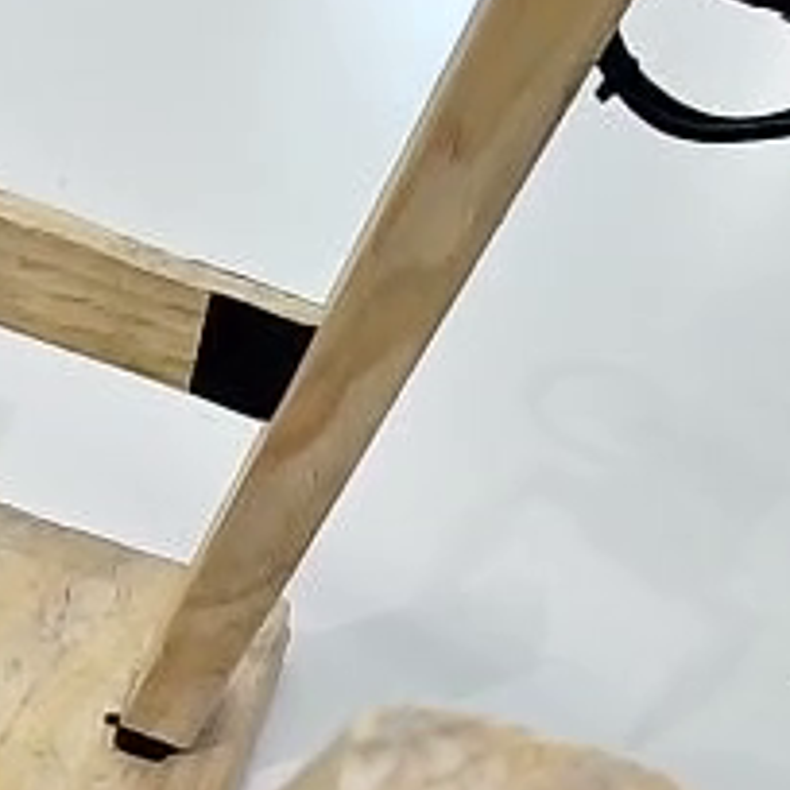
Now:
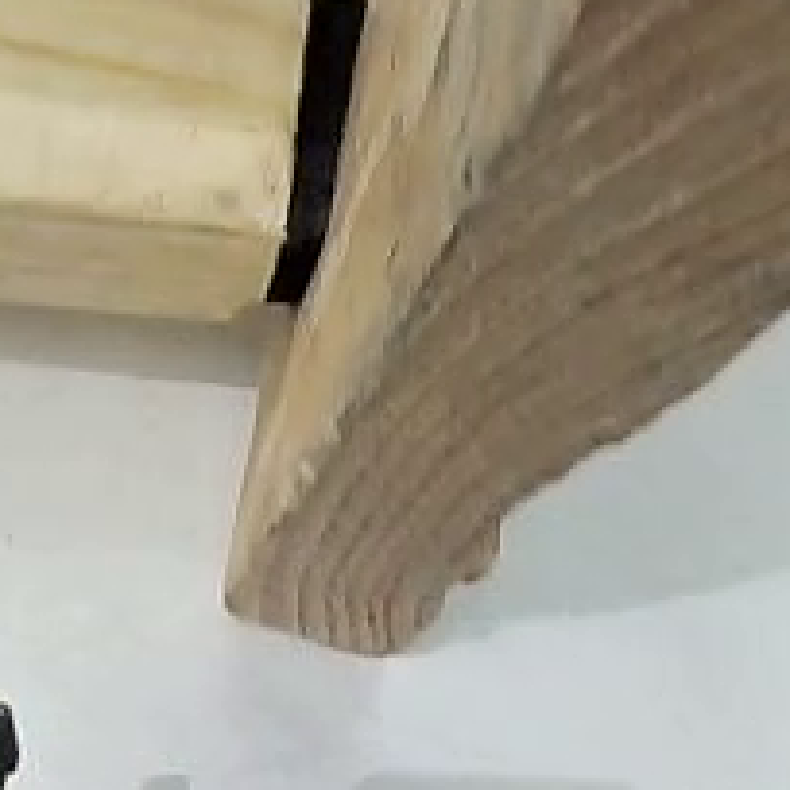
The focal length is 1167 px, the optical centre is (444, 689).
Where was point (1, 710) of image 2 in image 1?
on the gripper
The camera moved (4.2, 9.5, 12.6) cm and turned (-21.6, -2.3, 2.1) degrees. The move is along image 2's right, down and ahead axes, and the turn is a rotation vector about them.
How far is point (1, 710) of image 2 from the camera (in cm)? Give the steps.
Match in image 1: it moves with the camera, so can't triangulate
Depth ≈ 9.9 cm
